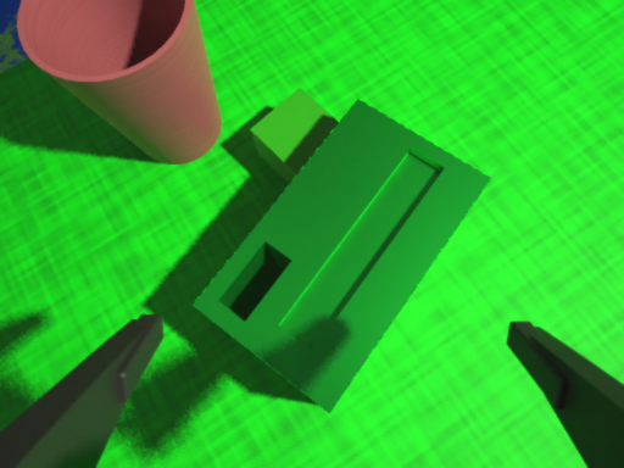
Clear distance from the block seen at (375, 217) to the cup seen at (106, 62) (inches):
2.9 in
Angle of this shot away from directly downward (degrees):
18°
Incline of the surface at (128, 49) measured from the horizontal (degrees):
83°
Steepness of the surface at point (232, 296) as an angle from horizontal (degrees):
90°
